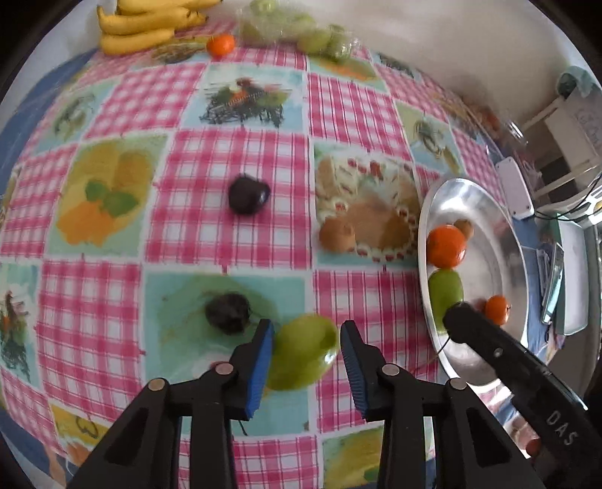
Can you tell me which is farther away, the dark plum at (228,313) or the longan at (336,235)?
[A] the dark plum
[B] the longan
B
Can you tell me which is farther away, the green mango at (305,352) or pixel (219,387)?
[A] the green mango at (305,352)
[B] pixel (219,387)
A
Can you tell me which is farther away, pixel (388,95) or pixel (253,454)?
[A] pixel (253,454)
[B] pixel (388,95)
B
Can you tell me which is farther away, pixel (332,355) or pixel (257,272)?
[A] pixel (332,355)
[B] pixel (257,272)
B
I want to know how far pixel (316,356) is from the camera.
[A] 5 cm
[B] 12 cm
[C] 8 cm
B
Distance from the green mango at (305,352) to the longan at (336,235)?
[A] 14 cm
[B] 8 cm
B
